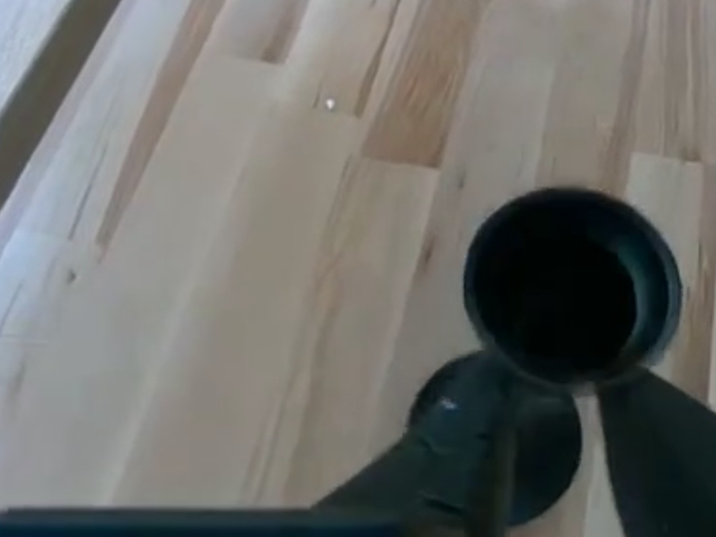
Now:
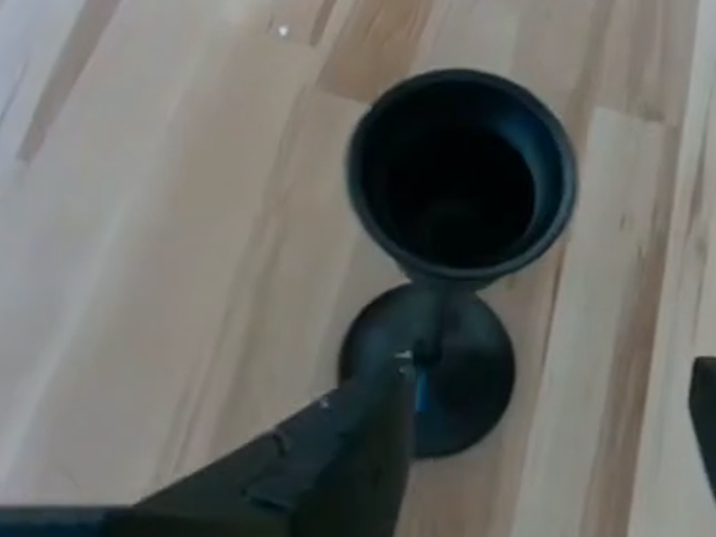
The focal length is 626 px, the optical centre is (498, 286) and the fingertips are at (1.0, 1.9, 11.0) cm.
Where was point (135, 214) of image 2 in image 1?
[202, 287]
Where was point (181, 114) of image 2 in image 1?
[240, 190]
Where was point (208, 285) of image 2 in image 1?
[271, 350]
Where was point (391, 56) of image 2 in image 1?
[431, 119]
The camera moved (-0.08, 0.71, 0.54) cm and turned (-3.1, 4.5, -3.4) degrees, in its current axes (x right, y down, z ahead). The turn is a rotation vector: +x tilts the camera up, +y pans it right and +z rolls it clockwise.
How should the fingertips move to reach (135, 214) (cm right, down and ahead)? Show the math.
In image 1: (202, 287)
Lens distortion: small
With the camera's turn undone = (202, 287) rotated by (3.1, -4.5, 3.4) degrees = (140, 233)
Shift in y = 233 - 214 = 19 px
Pixels from centre = 233 - 286 = -53 px
Depth = (focal length × move down - pixels from centre × move ahead) / shift = (626 × 0.71 - (-53) × 0.54) / 19 = (444.46 - (-28.62)) / 19 = 473.08 / 19 = 24.9 cm
Right of the camera ≈ -14.6 cm
Down from the camera ≈ -2.9 cm
Offset = (right, down, depth) - fingertips = (-14.6, -2.9, 24.9) - (1.0, 1.9, 11.0) = (-15.6, -4.8, 13.9) cm
Between the fingers? no
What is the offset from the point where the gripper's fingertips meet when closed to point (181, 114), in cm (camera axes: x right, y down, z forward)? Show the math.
In image 1: (240, 190)
Lens distortion: small
With the camera's turn undone = (240, 190) rotated by (3.1, -4.5, 3.4) degrees = (185, 133)
Shift in y = 133 - 114 = 19 px
Pixels from centre = 133 - 286 = -153 px
Depth = (focal length × move down - pixels from centre × move ahead) / shift = (626 × 0.71 - (-153) × 0.54) / 19 = (444.46 - (-82.62)) / 19 = 527.08 / 19 = 27.7 cm
Right of the camera = (x - centre x) × depth / focal length = (181 - 498) × 27.7 / 626 = -14.0 cm
Down from the camera = (y - centre y) × depth / focal length = (114 - 286) × 27.7 / 626 = -7.6 cm
Offset = (right, down, depth) - fingertips = (-14.0, -7.6, 27.7) - (1.0, 1.9, 11.0) = (-15.0, -9.5, 16.7) cm
Between the fingers? no
